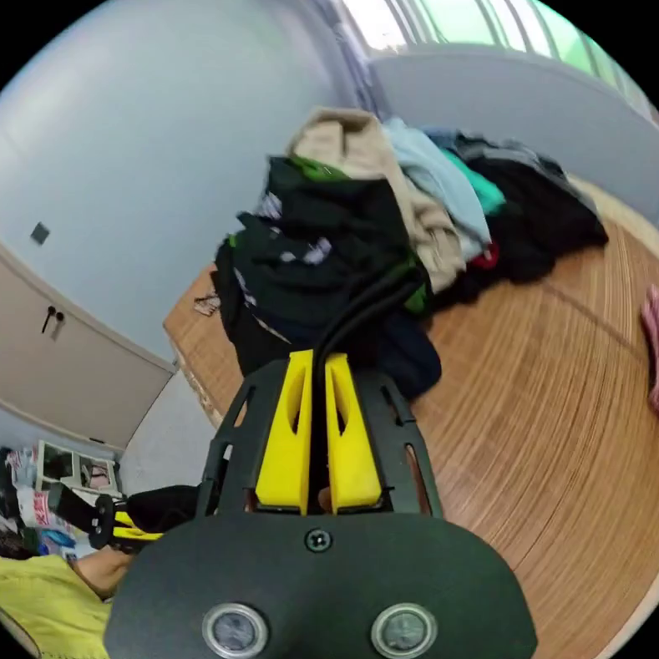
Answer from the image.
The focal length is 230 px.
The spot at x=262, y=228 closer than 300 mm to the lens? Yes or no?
No
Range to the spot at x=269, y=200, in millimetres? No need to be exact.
Roughly 528 mm from the viewpoint.
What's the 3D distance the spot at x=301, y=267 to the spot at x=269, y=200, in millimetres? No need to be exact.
201 mm
